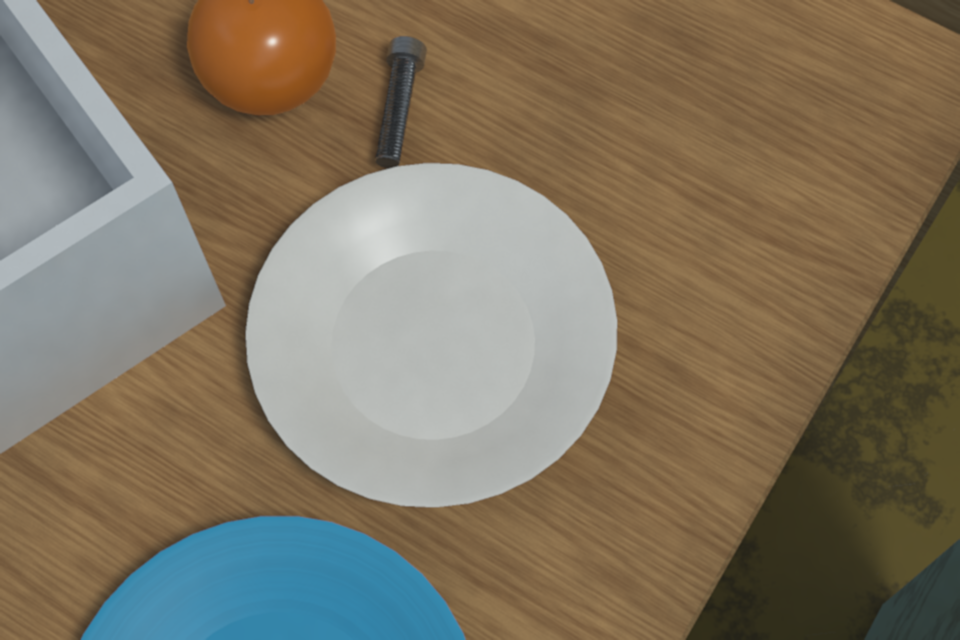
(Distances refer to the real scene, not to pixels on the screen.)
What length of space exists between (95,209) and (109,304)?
0.194 feet

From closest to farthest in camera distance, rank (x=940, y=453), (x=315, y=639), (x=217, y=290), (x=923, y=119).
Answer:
(x=315, y=639) < (x=217, y=290) < (x=923, y=119) < (x=940, y=453)

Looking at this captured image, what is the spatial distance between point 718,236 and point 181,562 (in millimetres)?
283

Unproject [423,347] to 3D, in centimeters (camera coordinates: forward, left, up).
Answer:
(66.0, 2.5, -1.2)

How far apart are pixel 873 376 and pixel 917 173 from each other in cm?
96.7

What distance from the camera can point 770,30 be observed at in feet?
2.39

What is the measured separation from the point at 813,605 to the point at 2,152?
1075 millimetres

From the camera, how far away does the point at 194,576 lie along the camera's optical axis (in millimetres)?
611

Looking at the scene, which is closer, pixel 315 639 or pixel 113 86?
pixel 315 639

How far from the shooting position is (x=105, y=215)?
0.56 metres

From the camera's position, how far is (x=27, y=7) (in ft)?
1.95

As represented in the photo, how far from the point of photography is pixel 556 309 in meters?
0.66

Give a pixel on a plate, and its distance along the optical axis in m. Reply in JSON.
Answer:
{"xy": [431, 335], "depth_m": 0.663}

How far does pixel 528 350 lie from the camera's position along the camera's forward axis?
2.163 ft

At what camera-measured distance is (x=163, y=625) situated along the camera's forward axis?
60.7 centimetres

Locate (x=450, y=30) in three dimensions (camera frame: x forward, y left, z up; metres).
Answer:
(0.730, 0.015, 0.143)

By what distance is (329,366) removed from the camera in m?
0.66

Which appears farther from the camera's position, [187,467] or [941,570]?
[941,570]
